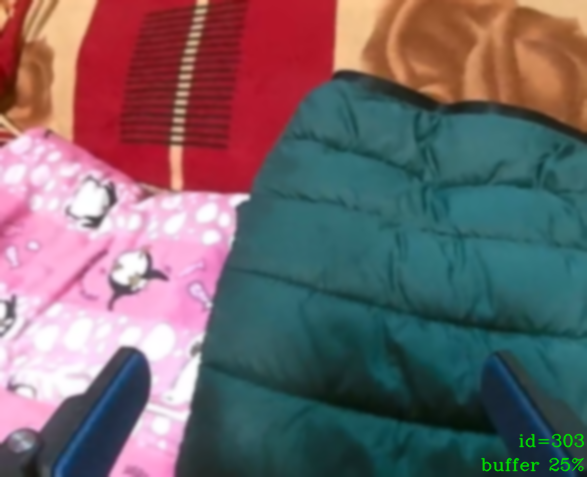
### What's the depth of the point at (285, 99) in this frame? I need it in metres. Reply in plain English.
I'd estimate 0.328 meters.

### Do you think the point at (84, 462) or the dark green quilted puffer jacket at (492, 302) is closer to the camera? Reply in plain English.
Pretty sure it's the point at (84, 462).

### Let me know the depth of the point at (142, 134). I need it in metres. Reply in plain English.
The camera is 0.368 meters from the point at (142, 134).

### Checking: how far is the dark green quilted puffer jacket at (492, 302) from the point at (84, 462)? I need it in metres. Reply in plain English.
~0.144 meters

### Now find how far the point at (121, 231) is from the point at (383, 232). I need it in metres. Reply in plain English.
Looks like 0.223 meters.

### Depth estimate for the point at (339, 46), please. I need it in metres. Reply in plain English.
That's 0.309 meters.

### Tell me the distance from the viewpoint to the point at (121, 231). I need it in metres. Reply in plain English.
It's 0.315 meters away.

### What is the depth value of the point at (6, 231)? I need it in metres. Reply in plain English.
0.294 meters, roughly.

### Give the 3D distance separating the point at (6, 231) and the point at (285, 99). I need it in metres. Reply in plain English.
Just about 0.257 meters.

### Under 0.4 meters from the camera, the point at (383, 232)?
Yes.

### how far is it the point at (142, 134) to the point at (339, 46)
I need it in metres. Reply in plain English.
The distance is about 0.192 meters.

